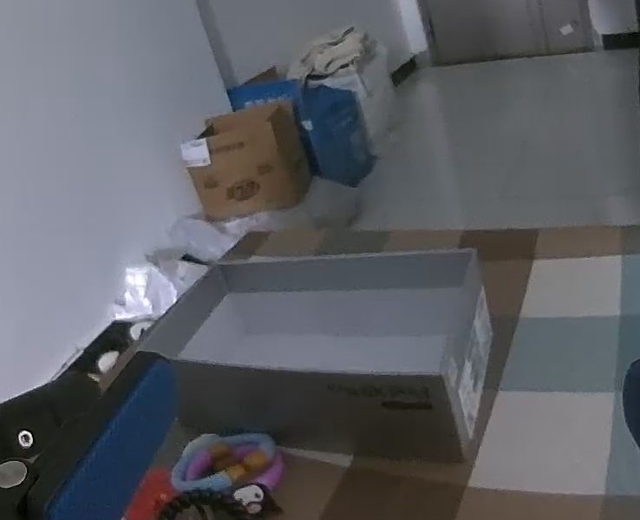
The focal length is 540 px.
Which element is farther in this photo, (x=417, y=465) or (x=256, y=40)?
(x=256, y=40)

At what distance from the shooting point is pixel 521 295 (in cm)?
33.5

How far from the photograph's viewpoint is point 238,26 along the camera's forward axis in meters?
1.548

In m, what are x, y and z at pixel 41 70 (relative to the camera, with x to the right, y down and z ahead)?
(-0.633, -0.390, 1.018)

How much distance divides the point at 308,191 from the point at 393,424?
1161 mm

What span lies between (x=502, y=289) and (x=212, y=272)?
0.198 metres

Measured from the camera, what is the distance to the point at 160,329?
0.319 meters

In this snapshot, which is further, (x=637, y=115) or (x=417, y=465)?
(x=637, y=115)

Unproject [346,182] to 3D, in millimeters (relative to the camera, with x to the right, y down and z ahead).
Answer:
(77, -227, 1569)

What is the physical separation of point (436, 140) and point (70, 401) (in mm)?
1716

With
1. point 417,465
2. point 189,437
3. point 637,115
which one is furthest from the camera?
point 637,115

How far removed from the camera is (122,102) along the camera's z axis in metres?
1.212

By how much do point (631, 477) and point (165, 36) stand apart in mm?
1400

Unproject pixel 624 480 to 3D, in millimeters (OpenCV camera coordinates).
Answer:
(130, 103, 197)

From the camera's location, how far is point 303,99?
4.671ft

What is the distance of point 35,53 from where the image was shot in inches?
39.33

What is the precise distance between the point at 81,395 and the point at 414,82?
250.2 centimetres

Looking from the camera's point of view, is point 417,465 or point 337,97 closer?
point 417,465

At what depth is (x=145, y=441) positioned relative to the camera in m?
0.095

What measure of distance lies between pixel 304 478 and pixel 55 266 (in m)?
1.018

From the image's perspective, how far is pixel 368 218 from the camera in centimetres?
142.1

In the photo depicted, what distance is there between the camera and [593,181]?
4.002 feet

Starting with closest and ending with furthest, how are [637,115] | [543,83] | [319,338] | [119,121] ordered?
1. [319,338]
2. [119,121]
3. [637,115]
4. [543,83]
